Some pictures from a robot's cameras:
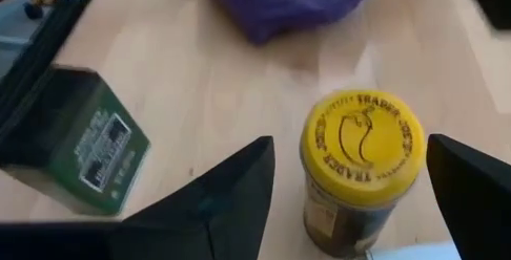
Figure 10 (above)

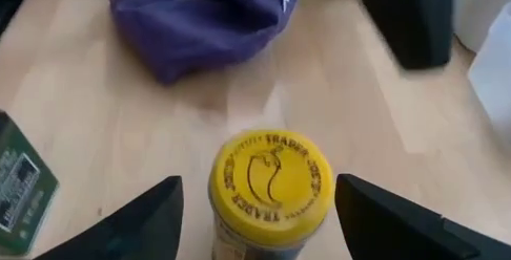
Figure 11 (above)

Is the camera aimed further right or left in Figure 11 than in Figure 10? Right
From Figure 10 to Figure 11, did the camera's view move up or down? Up
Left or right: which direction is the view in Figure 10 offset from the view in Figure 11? Left
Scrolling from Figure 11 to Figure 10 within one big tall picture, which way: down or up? Down
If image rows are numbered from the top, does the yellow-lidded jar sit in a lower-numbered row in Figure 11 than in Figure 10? No
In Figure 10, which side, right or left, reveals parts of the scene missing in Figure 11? Left
